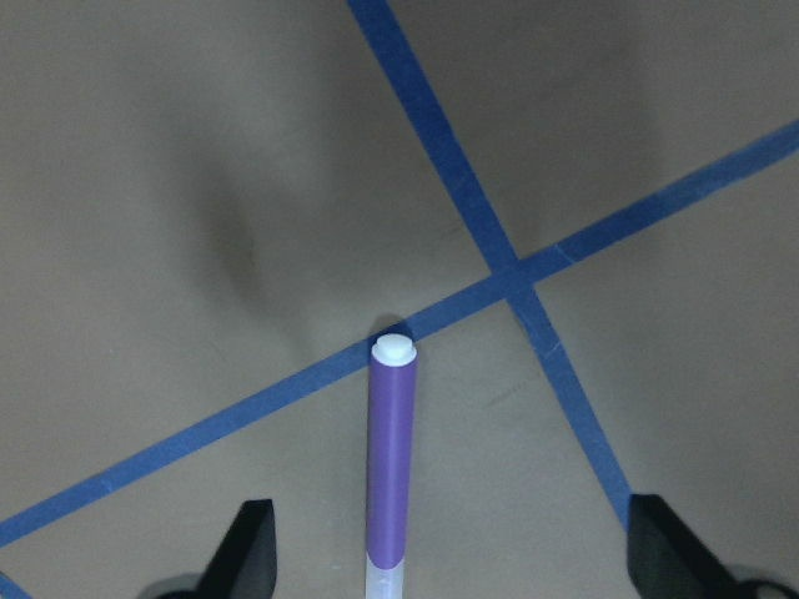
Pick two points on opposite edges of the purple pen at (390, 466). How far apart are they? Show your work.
True size ~ 1.5 cm
Edge pixels: (368, 466), (409, 467)
Size in pixels = sqrt((409 - 368)**2 + (467 - 466)**2) = 41 px
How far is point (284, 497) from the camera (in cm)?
22.7
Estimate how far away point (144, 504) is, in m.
0.225
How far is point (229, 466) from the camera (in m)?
0.220
